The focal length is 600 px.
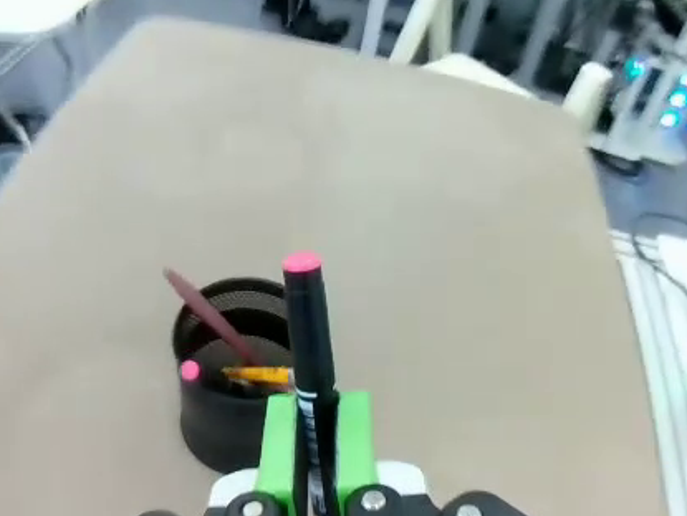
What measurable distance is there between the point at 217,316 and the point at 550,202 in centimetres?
42.1

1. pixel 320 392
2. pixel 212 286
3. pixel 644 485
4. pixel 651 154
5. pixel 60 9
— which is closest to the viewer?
pixel 320 392

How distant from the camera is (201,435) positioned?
0.333m

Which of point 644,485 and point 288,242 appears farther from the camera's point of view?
point 288,242

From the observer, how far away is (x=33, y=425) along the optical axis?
1.167 feet

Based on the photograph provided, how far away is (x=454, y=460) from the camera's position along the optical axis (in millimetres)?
395

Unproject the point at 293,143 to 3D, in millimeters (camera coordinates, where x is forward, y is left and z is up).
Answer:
(604, 50, 118)

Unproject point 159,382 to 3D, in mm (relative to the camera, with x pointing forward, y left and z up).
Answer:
(398, 128, -87)

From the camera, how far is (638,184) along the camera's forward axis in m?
2.414

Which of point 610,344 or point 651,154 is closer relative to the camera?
point 610,344

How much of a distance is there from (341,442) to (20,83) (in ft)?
8.274

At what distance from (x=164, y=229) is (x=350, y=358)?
194 mm

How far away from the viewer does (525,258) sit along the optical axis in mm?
547

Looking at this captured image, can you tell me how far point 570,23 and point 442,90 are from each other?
2191mm

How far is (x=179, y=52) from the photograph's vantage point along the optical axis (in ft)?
2.281

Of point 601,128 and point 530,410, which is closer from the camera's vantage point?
point 530,410

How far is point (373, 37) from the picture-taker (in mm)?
2461

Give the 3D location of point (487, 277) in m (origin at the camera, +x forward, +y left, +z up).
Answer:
(0.522, -0.128, -0.017)

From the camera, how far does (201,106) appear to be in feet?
2.040

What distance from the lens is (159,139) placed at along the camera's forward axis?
0.575 m

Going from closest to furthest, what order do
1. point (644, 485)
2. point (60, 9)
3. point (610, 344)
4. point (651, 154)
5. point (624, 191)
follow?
point (644, 485)
point (610, 344)
point (60, 9)
point (624, 191)
point (651, 154)

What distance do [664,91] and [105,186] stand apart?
2601mm

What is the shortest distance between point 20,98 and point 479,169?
208.5 centimetres
